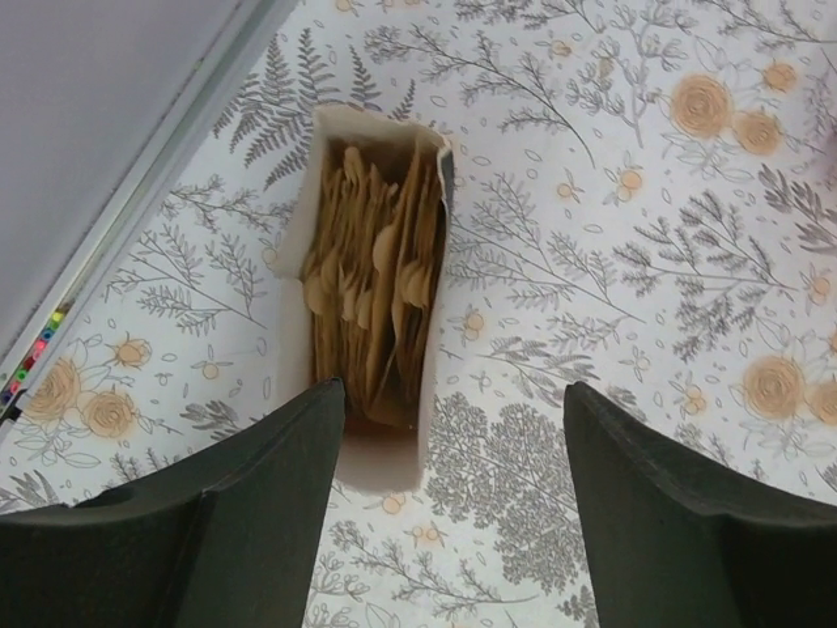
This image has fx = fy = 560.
The coffee filter box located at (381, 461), left or right of the fingertips, and how much?
A: right 3 centimeters
B: left 3 centimeters
B: left 3 centimeters

What's the approach distance from the fingertips to the coffee filter box? A rough figure will do.
2 centimeters

